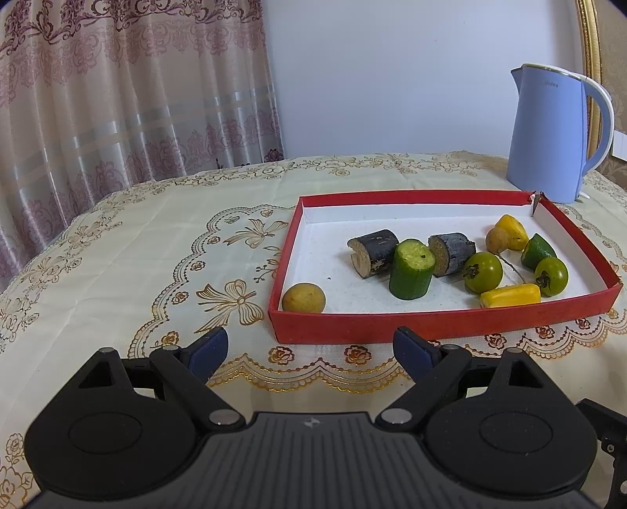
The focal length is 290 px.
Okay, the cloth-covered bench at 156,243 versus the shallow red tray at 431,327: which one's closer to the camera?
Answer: The shallow red tray.
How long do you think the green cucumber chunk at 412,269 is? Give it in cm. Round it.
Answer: 5 cm.
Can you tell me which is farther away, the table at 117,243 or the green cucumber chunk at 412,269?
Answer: The table.
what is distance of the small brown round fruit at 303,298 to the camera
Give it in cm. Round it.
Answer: 21 cm.
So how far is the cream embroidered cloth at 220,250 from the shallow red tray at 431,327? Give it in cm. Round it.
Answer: 24 cm.
